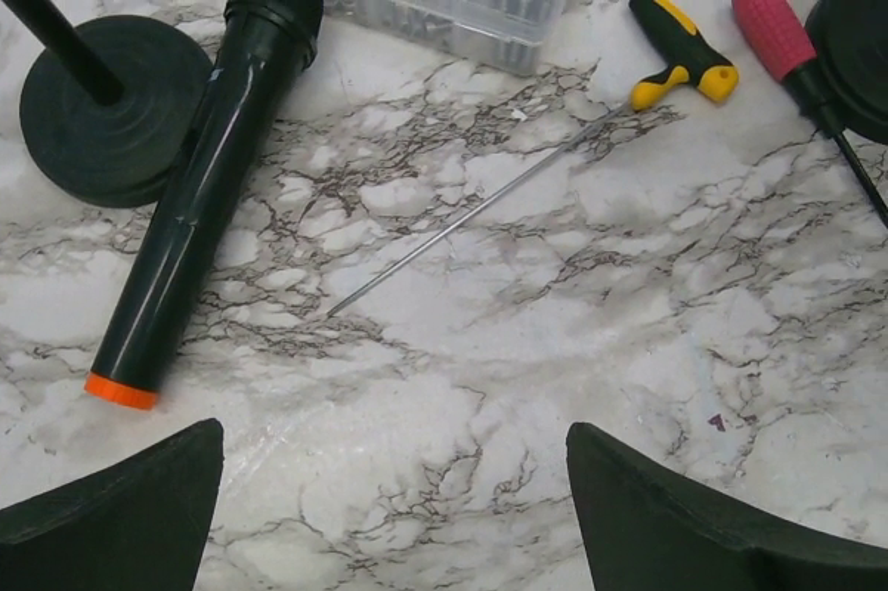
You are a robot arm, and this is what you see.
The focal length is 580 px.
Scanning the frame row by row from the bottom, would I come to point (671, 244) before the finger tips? No.
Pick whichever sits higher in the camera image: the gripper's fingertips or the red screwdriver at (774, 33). The red screwdriver at (774, 33) is higher in the camera image.
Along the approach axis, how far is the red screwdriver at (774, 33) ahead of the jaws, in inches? 9.9 inches along the approach axis.
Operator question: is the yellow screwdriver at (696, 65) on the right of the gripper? yes
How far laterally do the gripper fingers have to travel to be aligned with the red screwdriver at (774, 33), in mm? Something like 198 millimeters to the right.
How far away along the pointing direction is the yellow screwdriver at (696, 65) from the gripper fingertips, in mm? 240 millimeters along the approach axis.
